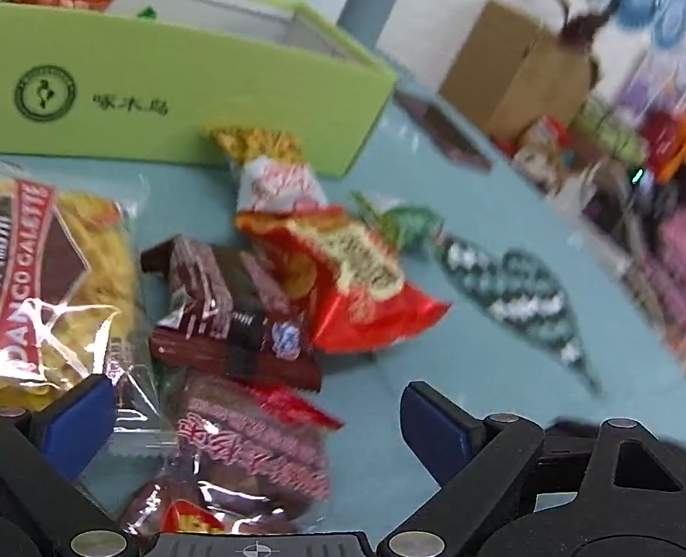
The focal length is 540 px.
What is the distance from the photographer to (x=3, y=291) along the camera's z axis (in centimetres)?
14.4

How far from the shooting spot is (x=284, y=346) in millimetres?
219

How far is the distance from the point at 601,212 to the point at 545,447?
34.30 inches

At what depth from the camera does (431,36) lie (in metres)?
0.96

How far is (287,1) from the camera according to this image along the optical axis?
0.44 metres

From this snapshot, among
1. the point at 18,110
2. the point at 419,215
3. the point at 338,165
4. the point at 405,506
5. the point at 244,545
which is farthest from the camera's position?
the point at 338,165

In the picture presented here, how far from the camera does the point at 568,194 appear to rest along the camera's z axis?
87.6cm

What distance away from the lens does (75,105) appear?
0.856 ft

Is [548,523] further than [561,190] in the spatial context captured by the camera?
No

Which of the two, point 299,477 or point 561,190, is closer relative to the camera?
point 299,477

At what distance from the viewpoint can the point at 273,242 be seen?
0.27 m

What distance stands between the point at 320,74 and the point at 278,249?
0.13m

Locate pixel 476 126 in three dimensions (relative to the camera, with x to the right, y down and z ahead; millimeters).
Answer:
(262, -287, 991)

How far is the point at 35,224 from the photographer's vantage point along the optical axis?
0.542 ft

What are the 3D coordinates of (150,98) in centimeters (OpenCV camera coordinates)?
(-10.8, -10.3, 28.3)

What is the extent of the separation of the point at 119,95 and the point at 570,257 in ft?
1.48

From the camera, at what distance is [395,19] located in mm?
900

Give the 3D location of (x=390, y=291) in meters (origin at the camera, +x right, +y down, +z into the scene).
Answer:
(0.024, 0.007, 0.268)

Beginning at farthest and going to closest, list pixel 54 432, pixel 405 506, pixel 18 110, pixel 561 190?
1. pixel 561 190
2. pixel 18 110
3. pixel 405 506
4. pixel 54 432

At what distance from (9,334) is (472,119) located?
0.99m

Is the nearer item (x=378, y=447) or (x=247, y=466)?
(x=247, y=466)

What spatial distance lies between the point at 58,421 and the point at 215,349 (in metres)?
0.10

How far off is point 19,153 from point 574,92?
1.05m
